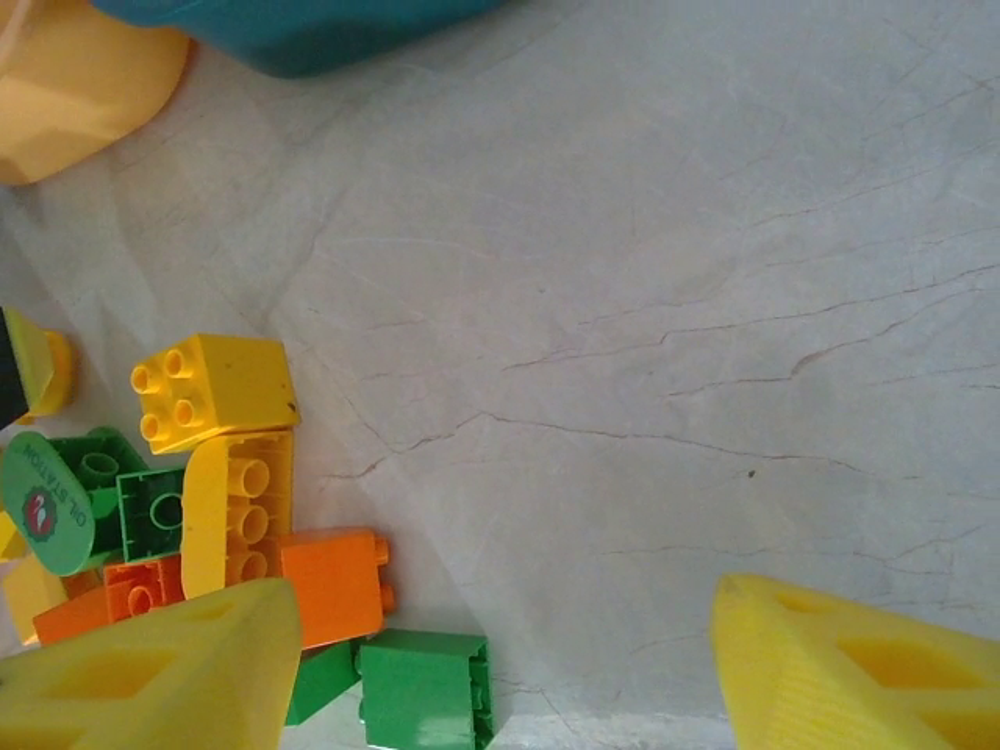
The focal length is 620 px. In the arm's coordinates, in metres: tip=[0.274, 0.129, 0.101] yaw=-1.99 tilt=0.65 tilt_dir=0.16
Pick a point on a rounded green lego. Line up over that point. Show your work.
Rounded green lego: pixel (47, 500)
Spot straight below the gripper: (622, 518)
Gap right in the picture ≈ -0.212 m
Gap up in the picture ≈ 0.000 m
Picture right, in the arm's axes = (cos(yaw), sin(yaw)) = (cos(-1.99), sin(-1.99)) = (-0.407, -0.913)
Picture up, in the arm's axes = (-sin(yaw), cos(yaw)) = (0.913, -0.407)
Move = gap right · picture right + gap up · picture up = -0.212 · (-0.407, -0.913) + 0.000 · (0.913, -0.407) = (0.086, 0.194) m
Goal = tip + move = (0.274, 0.129) + (0.086, 0.194) = (0.360, 0.323) m
Length of the move = √(0.086² + 0.194²) = 0.212 m
Lined up already (within 0.02 m)? 0.212 ≥ 0.02, so no
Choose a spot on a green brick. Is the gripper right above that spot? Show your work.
Green brick: pixel (425, 680)
Spot straight below the gripper: (622, 518)
Gap right in the picture ≈ -0.058 m
Gap up in the picture ≈ -0.050 m
Picture right, in the arm's axes = (cos(yaw), sin(yaw)) = (cos(-1.99), sin(-1.99)) = (-0.407, -0.913)
Picture up, in the arm's axes = (-sin(yaw), cos(yaw)) = (0.913, -0.407)
Move = gap right · picture right + gap up · picture up = -0.058 · (-0.407, -0.913) + (-0.050) · (0.913, -0.407) = (-0.022, 0.073) m
Goal = tip + move = (0.274, 0.129) + (-0.022, 0.073) = (0.252, 0.202) m
Length of the move = √((-0.022)² + 0.073²) = 0.076 m
Lined up (within 0.02 m)? 0.076 ≥ 0.02, so no
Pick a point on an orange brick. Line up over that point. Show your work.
Orange brick: pixel (332, 566)
Spot straight below the gripper: (622, 518)
Gap right in the picture ≈ -0.086 m
Gap up in the picture ≈ -0.016 m
Picture right, in the arm's axes = (cos(yaw), sin(yaw)) = (cos(-1.99), sin(-1.99)) = (-0.407, -0.913)
Picture up, in the arm's axes = (-sin(yaw), cos(yaw)) = (0.913, -0.407)
Move = gap right · picture right + gap up · picture up = -0.086 · (-0.407, -0.913) + (-0.016) · (0.913, -0.407) = (0.020, 0.085) m
Goal = tip + move = (0.274, 0.129) + (0.020, 0.085) = (0.294, 0.214) m
Length of the move = √(0.020² + 0.085²) = 0.087 m
Lined up already (within 0.02 m)? 0.087 ≥ 0.02, so no
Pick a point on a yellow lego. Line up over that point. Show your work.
Yellow lego: pixel (210, 386)
Spot straight below the gripper: (622, 518)
Gap right in the picture ≈ -0.120 m
Gap up in the picture ≈ 0.040 m
Picture right, in the arm's axes = (cos(yaw), sin(yaw)) = (cos(-1.99), sin(-1.99)) = (-0.407, -0.913)
Picture up, in the arm's axes = (-sin(yaw), cos(yaw)) = (0.913, -0.407)
Move = gap right · picture right + gap up · picture up = -0.120 · (-0.407, -0.913) + 0.040 · (0.913, -0.407) = (0.085, 0.093) m
Goal = tip + move = (0.274, 0.129) + (0.085, 0.093) = (0.359, 0.222) m
Length of the move = √(0.085² + 0.093²) = 0.126 m
Lined up already (within 0.02 m)? 0.126 ≥ 0.02, so no
